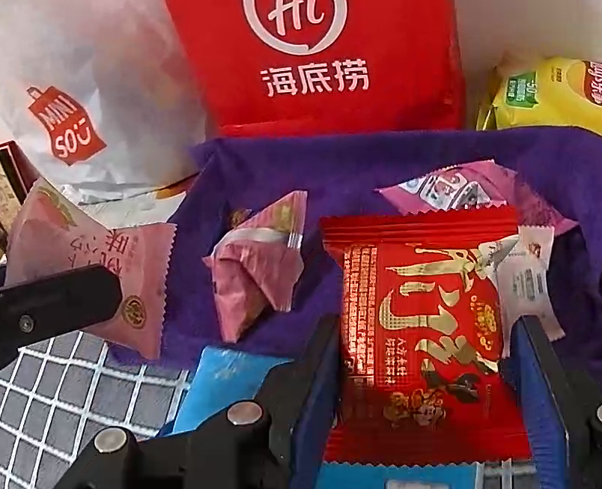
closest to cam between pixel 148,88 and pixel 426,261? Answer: pixel 426,261
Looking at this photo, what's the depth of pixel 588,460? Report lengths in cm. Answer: 6
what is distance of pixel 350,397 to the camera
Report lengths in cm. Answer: 11
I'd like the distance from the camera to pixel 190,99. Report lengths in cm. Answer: 44
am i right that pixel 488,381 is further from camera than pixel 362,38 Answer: No.
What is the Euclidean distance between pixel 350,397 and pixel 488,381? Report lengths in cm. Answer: 3
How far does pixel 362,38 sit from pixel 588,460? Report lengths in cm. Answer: 32
